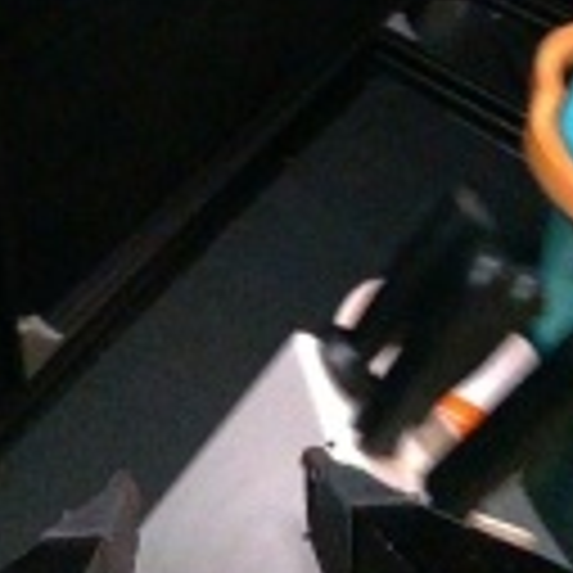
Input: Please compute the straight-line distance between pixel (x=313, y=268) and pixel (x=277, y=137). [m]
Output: Close to 0.085 metres.
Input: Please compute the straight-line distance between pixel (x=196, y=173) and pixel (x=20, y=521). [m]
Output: Close to 0.203 metres.
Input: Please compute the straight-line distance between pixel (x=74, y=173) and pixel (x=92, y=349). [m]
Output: Close to 0.072 metres.
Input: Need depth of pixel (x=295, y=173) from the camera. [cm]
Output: Its depth is about 50.0 centimetres.
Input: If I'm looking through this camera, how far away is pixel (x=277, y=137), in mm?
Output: Roughly 494 millimetres from the viewpoint.
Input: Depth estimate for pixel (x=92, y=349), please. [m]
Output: It's roughly 0.371 metres from the lens.
